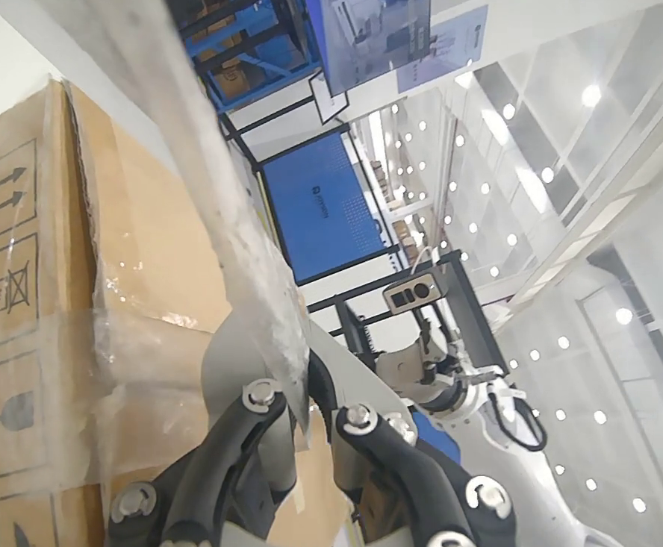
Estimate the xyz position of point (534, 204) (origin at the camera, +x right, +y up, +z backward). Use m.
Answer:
(2.863, 0.967, -5.211)

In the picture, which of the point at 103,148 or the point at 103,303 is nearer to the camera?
the point at 103,303

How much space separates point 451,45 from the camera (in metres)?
3.446

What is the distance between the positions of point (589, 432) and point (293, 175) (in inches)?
223.93

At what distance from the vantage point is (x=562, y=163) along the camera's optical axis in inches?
192.04

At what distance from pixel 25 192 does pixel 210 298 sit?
0.086 metres

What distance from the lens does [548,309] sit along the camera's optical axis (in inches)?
227.49

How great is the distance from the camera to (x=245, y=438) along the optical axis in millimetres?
79

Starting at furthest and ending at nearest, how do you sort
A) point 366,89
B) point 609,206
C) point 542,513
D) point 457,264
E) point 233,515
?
1. point 609,206
2. point 366,89
3. point 457,264
4. point 542,513
5. point 233,515

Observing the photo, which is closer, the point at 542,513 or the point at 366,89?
the point at 542,513

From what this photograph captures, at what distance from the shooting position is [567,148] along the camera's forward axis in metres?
4.725

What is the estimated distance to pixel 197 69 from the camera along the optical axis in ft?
8.723

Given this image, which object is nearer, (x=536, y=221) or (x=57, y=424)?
(x=57, y=424)

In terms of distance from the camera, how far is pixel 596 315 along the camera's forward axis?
4958 mm

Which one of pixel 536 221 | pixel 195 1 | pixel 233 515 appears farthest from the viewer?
pixel 536 221

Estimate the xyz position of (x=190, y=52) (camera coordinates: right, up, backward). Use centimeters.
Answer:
(-104.4, 163.7, -276.3)

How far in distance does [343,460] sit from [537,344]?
6977 millimetres

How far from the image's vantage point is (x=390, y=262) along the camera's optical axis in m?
3.431

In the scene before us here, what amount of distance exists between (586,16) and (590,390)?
469.6 cm

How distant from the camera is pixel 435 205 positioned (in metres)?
6.658

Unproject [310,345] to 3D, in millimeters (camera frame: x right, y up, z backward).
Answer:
(-7, -23, -115)

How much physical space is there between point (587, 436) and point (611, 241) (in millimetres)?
2988

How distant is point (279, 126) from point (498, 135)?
130.53 inches
